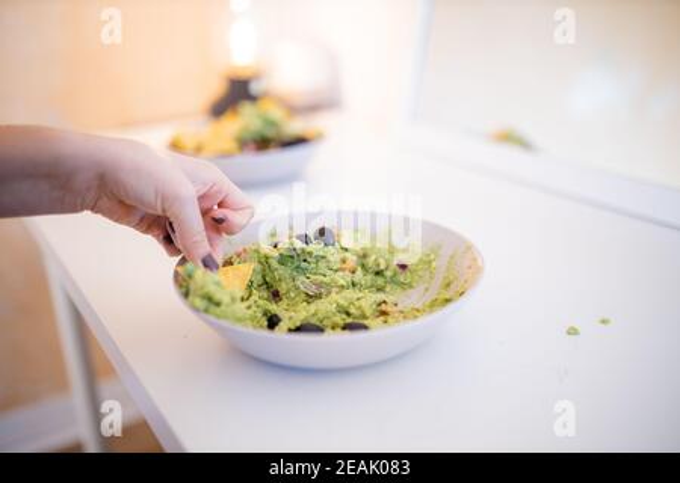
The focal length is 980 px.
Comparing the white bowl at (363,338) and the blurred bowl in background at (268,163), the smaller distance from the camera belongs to the white bowl.
